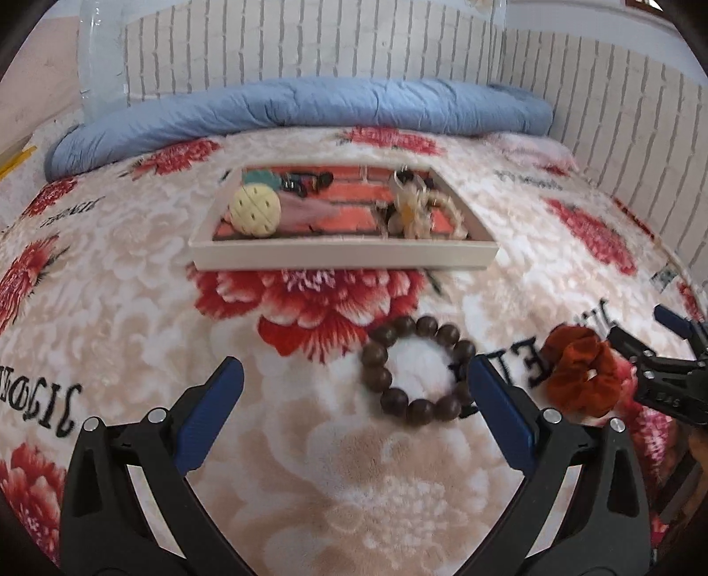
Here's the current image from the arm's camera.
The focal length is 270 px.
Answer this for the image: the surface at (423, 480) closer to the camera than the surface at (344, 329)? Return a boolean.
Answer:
True
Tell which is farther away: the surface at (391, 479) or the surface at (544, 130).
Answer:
surface at (544, 130)
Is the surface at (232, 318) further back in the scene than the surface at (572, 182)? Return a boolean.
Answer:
False
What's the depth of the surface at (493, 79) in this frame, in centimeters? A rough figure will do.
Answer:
102
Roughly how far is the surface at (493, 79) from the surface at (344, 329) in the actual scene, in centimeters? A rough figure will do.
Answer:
157
